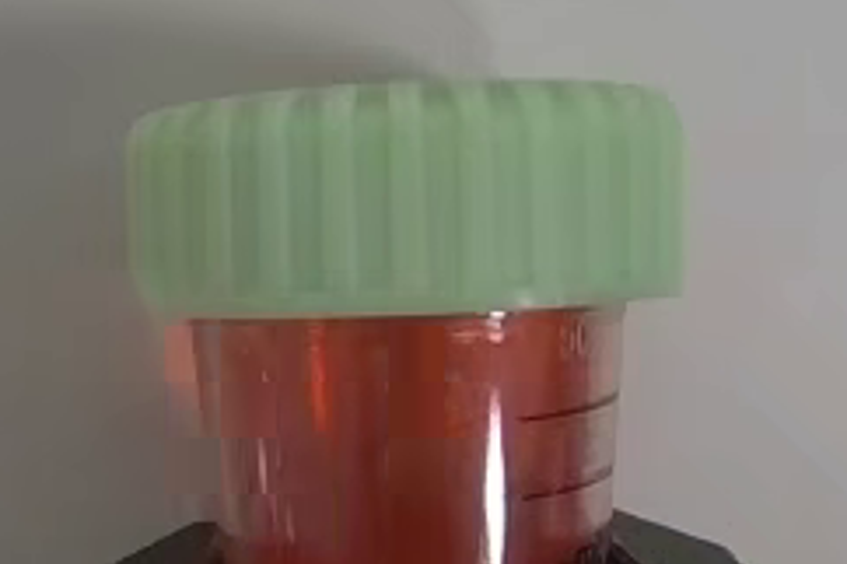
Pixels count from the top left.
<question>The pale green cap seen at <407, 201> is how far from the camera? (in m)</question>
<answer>0.075 m.</answer>
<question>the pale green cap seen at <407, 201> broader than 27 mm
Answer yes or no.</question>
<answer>No.</answer>
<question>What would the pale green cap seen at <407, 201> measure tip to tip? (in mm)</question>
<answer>35 mm.</answer>
